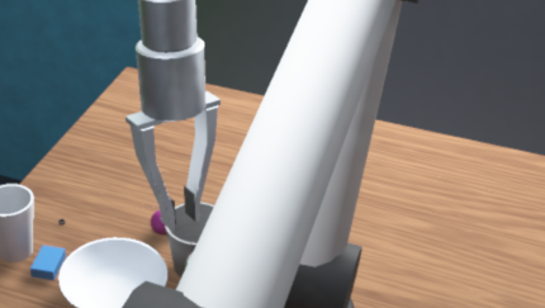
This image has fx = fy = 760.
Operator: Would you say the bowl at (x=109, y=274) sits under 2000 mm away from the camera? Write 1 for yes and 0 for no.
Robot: 1
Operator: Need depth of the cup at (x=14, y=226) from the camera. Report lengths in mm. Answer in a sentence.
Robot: The cup at (x=14, y=226) has a depth from the camera of 1044 mm.
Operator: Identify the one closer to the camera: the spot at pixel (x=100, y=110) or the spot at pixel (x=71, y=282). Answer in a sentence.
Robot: The nearer to the camera, of the spot at pixel (x=100, y=110) and the spot at pixel (x=71, y=282), is the spot at pixel (x=71, y=282).
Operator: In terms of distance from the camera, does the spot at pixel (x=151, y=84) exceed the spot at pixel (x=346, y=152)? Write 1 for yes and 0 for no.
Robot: 0
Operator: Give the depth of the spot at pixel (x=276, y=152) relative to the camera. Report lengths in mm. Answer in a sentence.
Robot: The image puts the spot at pixel (x=276, y=152) at a depth of 628 mm.
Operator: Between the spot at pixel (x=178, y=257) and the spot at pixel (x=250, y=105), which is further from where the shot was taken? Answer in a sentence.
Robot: In this photo, of the spot at pixel (x=250, y=105) and the spot at pixel (x=178, y=257), the more distant one is the spot at pixel (x=250, y=105).
